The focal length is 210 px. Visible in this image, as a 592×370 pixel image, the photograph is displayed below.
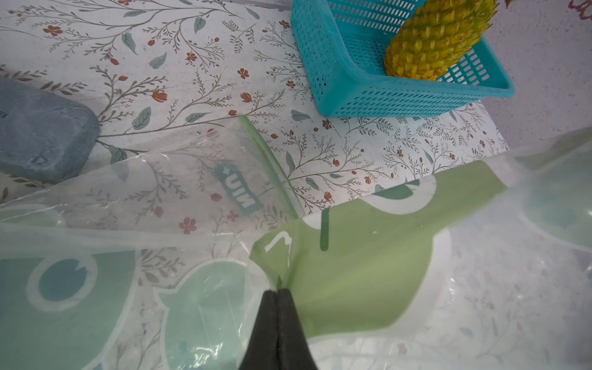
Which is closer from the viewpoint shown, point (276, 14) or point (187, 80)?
point (187, 80)

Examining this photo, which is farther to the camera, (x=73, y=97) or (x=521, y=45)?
(x=521, y=45)

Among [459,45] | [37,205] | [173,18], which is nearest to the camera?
[37,205]

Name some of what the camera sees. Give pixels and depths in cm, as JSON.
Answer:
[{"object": "teal basket", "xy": [336, 73], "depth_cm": 23.9}]

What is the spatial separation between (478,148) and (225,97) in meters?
0.494

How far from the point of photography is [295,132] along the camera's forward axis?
0.285m

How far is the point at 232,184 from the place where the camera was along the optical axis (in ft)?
0.765

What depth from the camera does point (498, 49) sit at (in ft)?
1.734

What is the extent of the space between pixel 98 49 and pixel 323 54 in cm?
26.4

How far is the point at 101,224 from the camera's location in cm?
18.4

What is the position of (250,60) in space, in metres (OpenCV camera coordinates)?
(-0.045, -0.169, 0.304)

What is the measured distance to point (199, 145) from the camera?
0.237m

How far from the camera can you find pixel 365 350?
219mm

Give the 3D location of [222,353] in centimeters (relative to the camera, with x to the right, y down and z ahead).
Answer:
(-5.0, 13.6, 17.6)

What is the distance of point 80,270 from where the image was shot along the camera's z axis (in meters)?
0.168

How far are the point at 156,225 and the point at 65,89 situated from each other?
0.166 metres

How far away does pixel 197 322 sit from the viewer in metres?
0.180

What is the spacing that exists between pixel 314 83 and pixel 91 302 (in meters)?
0.329
